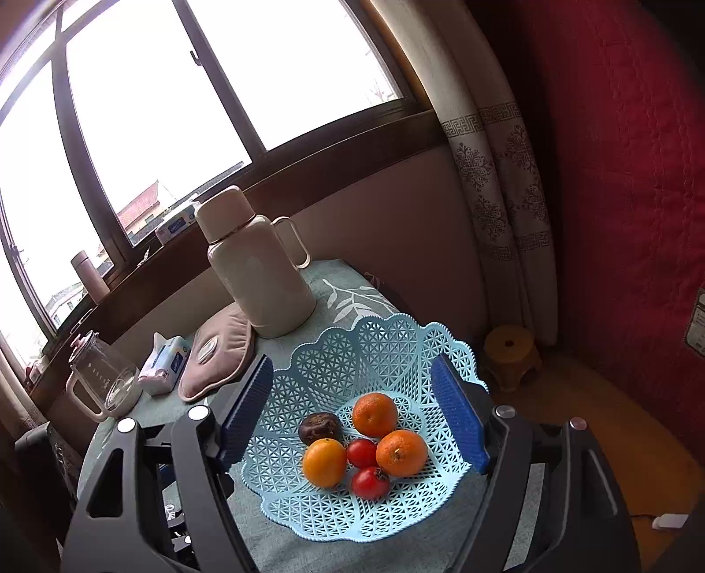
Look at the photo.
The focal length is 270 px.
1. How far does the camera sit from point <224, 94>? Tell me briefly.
Point <224, 94> is at a depth of 0.555 metres.
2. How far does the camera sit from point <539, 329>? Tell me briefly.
Point <539, 329> is at a depth of 0.805 metres.
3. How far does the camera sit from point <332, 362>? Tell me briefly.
Point <332, 362> is at a depth of 0.288 metres.
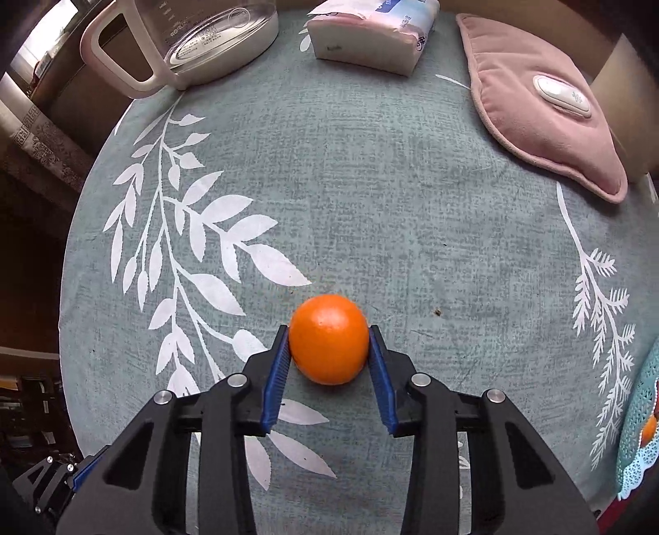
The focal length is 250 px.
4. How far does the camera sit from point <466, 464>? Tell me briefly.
Point <466, 464> is at a depth of 0.103 metres.
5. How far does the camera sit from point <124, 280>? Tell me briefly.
Point <124, 280> is at a depth of 0.159 metres.
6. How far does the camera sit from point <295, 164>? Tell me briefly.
Point <295, 164> is at a depth of 0.150 metres.
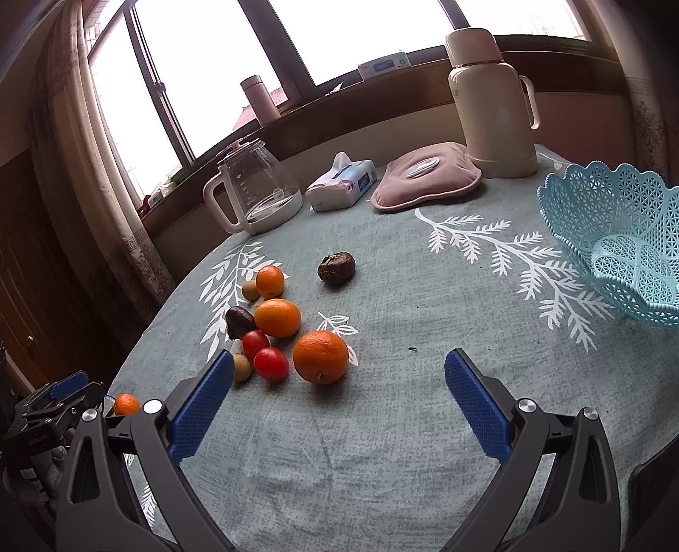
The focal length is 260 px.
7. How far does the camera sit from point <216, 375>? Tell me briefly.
Point <216, 375> is at a depth of 0.092 metres.
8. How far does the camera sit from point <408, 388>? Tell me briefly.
Point <408, 388> is at a depth of 0.150 metres.
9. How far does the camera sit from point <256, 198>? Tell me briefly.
Point <256, 198> is at a depth of 0.538 metres.
